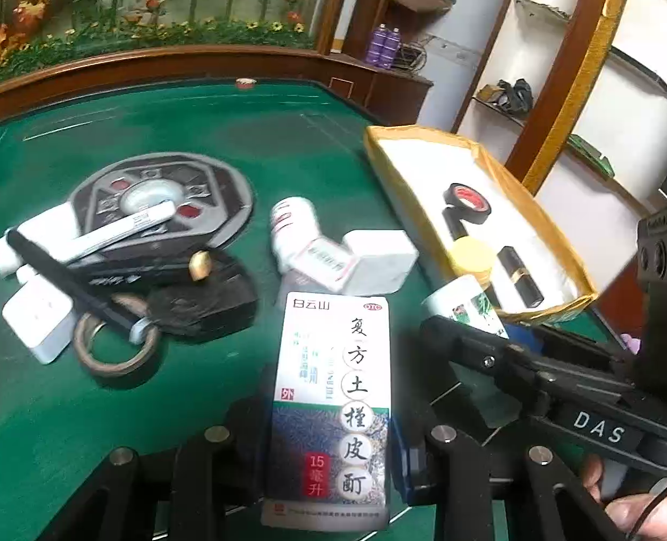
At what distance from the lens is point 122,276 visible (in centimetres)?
16.0

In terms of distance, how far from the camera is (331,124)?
493mm

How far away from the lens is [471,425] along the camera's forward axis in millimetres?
187

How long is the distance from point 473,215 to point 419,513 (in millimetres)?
301

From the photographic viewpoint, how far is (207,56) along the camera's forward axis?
0.990m

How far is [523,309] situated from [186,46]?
1.316 meters

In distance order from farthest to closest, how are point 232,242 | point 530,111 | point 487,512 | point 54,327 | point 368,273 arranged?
point 530,111
point 232,242
point 368,273
point 54,327
point 487,512

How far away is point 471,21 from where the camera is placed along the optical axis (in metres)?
1.177

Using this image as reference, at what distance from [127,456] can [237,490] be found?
3.0 centimetres

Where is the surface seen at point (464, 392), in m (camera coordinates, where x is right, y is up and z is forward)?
(0.090, -0.083, 0.204)

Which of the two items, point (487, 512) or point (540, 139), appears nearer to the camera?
point (487, 512)

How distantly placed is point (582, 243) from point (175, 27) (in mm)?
1798

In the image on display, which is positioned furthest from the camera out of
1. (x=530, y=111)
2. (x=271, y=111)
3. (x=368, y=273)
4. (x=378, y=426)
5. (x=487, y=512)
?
(x=530, y=111)

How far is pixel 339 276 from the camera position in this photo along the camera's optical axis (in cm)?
18.3

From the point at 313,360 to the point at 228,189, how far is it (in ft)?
0.804

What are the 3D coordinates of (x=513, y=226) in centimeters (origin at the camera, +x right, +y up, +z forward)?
(22.1, 5.6, 36.4)

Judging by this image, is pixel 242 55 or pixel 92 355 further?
pixel 242 55

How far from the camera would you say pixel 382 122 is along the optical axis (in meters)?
0.551

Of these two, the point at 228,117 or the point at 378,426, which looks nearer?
the point at 378,426

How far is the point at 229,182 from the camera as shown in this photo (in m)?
0.304

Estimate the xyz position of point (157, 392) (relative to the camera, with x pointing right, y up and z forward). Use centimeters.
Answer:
(-9.5, -6.5, 15.1)

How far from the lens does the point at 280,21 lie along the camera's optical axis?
1.099 m

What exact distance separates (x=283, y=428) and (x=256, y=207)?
0.770ft
